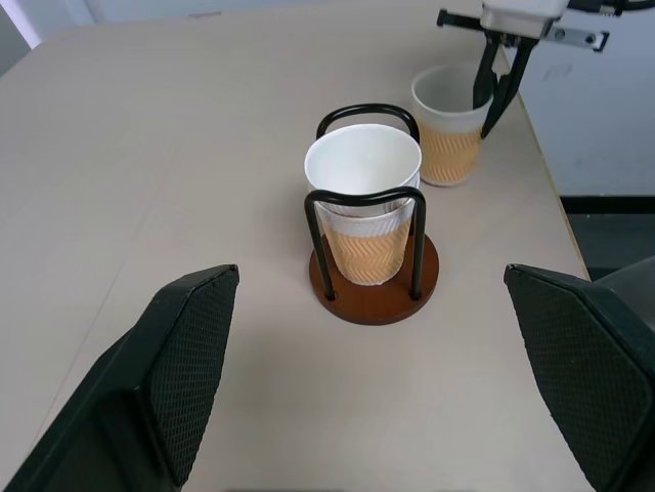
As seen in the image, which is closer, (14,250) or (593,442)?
(593,442)

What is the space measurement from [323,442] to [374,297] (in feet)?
0.348

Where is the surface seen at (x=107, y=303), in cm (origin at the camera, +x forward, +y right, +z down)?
(34.3, -18.7, 4.8)

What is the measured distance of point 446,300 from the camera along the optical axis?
0.307 m

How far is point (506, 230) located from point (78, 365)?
1.188 feet

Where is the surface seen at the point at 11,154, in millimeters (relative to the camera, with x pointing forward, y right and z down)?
(500, -396, -118)

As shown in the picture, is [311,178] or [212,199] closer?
[311,178]

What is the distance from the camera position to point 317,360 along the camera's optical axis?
289 mm

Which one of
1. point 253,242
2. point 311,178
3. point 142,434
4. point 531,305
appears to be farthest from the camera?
point 253,242

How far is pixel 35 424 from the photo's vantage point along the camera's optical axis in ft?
0.941

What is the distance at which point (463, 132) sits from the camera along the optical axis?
319mm

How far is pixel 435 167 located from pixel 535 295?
280 millimetres

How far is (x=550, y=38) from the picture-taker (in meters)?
0.282

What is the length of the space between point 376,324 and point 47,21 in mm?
955

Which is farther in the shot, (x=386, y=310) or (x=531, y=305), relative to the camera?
(x=386, y=310)

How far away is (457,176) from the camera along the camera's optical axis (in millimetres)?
360

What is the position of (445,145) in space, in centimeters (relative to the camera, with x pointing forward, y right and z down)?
(32.9, 9.6, -8.4)

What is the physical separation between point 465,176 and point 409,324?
15.1cm

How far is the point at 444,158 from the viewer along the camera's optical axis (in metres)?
0.342

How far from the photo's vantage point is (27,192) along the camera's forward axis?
0.450 metres

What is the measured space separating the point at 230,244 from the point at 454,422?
0.231 m

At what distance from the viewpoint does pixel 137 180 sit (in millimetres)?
437

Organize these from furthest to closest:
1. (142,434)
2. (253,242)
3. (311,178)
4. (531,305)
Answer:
1. (253,242)
2. (311,178)
3. (531,305)
4. (142,434)
